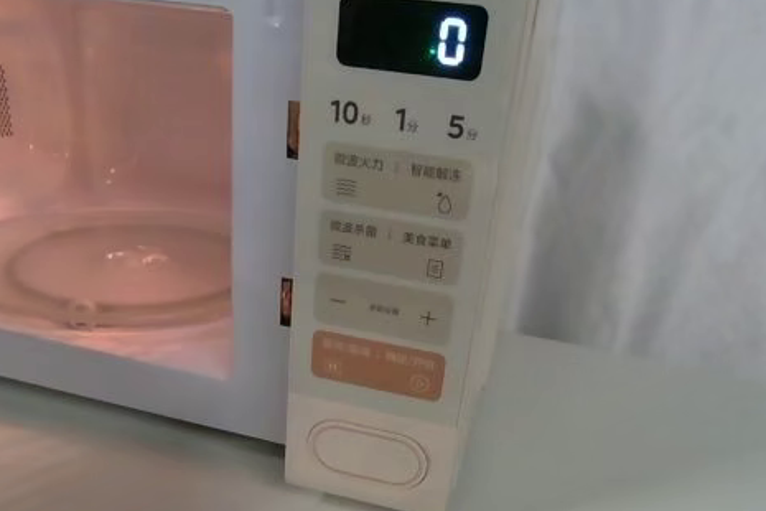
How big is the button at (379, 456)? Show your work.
Actual size ≈ 5.8 cm
Endpoints: (309, 440), (427, 468)
Size in pixels = √((427 − 309)² + (468 − 440)²) = 121 px
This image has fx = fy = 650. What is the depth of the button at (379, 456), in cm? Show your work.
Distance from the camera = focal length × actual size / size in pixels = 650 × 5.8 / 121 = 31.2 cm
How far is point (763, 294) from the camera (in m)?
0.578
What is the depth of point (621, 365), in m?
0.521
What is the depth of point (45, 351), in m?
0.370
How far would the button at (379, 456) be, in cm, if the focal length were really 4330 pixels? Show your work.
Distance from the camera = focal length × actual size / size in pixels = 4330 × 5.8 / 121 = 207.6 cm
